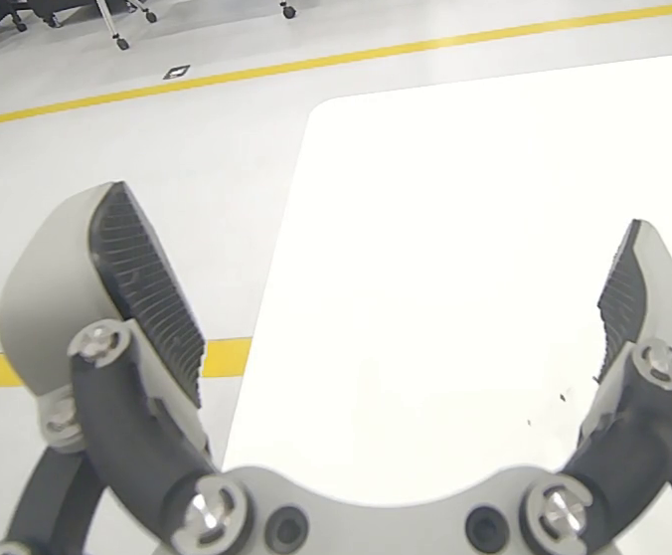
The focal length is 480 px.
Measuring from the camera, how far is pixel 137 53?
9.748ft

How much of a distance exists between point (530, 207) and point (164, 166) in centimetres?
193.9

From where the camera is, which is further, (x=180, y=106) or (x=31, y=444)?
(x=180, y=106)

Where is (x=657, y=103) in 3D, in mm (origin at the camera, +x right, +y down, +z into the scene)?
(303, -161, 394)

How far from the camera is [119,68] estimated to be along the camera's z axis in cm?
286.9

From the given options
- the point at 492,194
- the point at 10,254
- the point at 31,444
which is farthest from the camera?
the point at 10,254

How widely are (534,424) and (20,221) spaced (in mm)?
2293

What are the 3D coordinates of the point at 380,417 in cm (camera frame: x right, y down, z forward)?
(2.8, 8.5, 30.5)

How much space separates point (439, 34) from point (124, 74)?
6.120 ft

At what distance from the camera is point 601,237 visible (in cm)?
33.2

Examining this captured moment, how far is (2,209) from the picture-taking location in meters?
2.160

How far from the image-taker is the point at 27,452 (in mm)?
1342

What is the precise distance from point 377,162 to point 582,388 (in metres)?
0.265

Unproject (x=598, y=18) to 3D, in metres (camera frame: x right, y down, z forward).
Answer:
(1.200, -1.177, 1.890)

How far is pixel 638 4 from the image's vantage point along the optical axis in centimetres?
187.4

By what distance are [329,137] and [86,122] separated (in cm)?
245.4

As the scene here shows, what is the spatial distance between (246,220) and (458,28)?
1.439 meters

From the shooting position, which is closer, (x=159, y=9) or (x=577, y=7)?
(x=577, y=7)

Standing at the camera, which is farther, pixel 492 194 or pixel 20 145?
pixel 20 145

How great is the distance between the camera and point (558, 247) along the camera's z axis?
33.8cm

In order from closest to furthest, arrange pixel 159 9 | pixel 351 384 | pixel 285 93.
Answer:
pixel 351 384
pixel 285 93
pixel 159 9

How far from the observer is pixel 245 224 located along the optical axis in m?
1.683

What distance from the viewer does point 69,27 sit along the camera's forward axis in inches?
146.57
